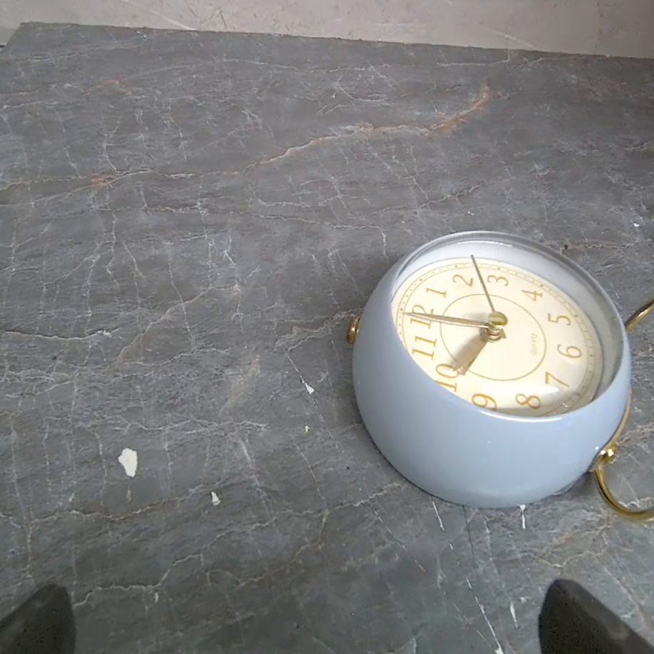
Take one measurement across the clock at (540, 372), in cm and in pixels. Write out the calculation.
True size ≈ 7.9 cm
Opposite edges: (497, 506), (575, 264)
Size in the image = √((575 − 497)² + (506 − 264)²) = 254 px
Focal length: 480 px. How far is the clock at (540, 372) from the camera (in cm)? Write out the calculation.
Depth = focal length × true size ÷ size in the image = 480 × 7.9 ÷ 254 = 14.9 cm
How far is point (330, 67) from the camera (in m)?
0.34
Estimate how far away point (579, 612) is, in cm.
8.2
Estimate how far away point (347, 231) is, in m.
0.25
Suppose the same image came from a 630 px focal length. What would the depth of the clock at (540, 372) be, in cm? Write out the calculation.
Depth = focal length × true size ÷ size in the image = 630 × 7.9 ÷ 254 = 19.6 cm
